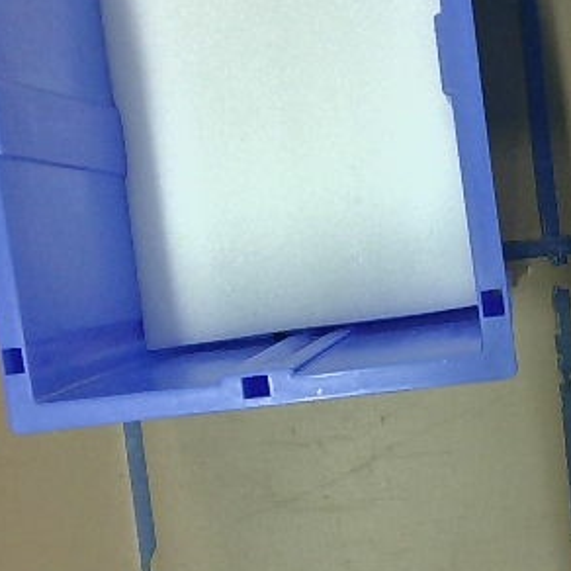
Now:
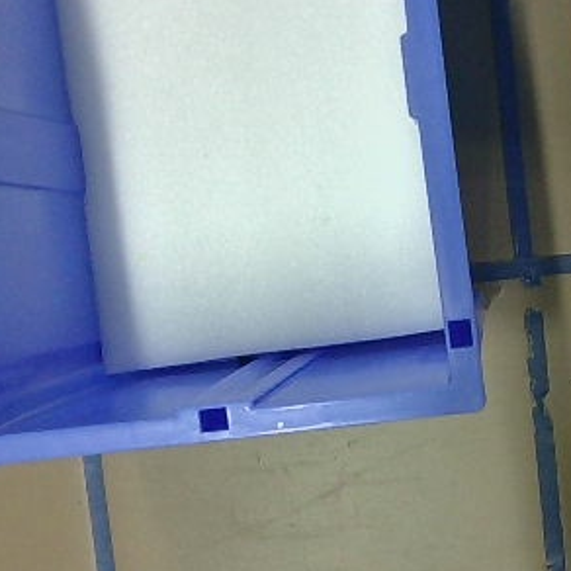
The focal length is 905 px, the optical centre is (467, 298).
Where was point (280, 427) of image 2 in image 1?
[319, 393]
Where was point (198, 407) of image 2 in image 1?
[240, 375]
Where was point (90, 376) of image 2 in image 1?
[133, 351]
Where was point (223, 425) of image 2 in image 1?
[265, 391]
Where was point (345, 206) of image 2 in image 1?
[377, 185]
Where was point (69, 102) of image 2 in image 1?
[112, 87]
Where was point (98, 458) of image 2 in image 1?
[139, 431]
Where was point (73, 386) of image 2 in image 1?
[117, 359]
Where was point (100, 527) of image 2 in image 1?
[141, 499]
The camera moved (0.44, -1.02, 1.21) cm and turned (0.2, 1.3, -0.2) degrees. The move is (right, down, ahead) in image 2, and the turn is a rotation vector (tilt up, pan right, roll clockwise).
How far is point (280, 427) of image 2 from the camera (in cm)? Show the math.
Match in image 1: (319, 393)
Lens distortion: small
With the camera's turn undone = (319, 393) rotated by (-0.2, -1.3, 0.2) degrees = (297, 396)
Shift in y = 396 - 427 = -31 px
Pixels from centre = 396 - 298 = 98 px
Depth = (focal length * move down - pixels from centre * move ahead) / shift = (905 * (-1.02) - 98 * 1.21) / (-31) = (-923.1 - 118.58) / (-31) = -1041.68 / (-31) = 33.6 cm
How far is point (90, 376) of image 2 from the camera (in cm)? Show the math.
Match in image 1: (133, 351)
Lens distortion: small
With the camera's turn undone = (133, 351) rotated by (-0.2, -1.3, 0.2) degrees = (109, 353)
Shift in y = 353 - 376 = -23 px
Pixels from centre = 353 - 298 = 55 px
Depth = (focal length * move down - pixels from centre * move ahead) / shift = (905 * (-1.02) - 55 * 1.21) / (-23) = (-923.1 - 66.55) / (-23) = -989.65 / (-23) = 43.0 cm
